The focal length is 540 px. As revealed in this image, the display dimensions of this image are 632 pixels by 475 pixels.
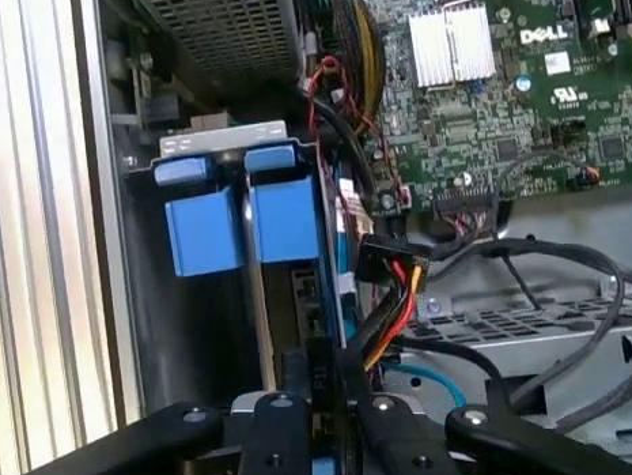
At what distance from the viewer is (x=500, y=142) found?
31.7 centimetres

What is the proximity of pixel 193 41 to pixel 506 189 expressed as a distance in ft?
0.638

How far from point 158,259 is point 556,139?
23.6cm

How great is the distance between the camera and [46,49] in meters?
0.346

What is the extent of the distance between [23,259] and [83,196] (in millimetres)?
58

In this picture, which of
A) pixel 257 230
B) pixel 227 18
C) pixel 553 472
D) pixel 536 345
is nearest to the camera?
pixel 553 472

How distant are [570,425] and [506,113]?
17.4 cm

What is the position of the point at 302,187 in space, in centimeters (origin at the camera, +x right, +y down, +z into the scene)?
(-0.5, -1.7, 18.2)

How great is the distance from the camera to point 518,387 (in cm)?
23.7

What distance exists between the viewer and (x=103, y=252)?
0.559ft

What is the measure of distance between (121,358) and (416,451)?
110 mm

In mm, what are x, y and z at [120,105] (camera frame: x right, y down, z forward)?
(-69, -46, 183)

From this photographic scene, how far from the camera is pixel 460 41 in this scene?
1.023ft

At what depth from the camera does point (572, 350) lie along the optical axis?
0.777 ft

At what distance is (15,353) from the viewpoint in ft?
1.132

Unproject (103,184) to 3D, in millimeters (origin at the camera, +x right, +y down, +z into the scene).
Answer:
(-69, -17, 171)

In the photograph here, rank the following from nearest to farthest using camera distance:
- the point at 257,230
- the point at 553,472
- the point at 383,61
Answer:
the point at 553,472, the point at 257,230, the point at 383,61

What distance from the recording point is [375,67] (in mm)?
258

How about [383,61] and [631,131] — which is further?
[631,131]

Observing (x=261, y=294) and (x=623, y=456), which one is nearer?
(x=261, y=294)

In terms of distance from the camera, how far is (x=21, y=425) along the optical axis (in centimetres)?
34.5

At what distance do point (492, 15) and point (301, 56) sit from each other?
4.97 inches
